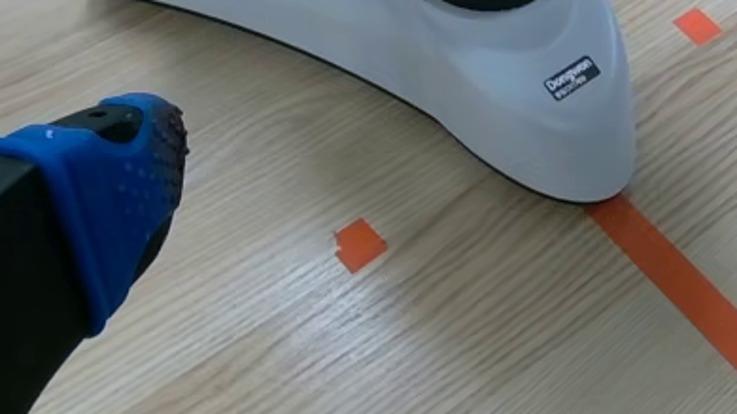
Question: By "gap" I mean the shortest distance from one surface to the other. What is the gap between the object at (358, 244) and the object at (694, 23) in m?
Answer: 0.197 metres

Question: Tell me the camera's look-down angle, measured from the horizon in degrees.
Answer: 62 deg

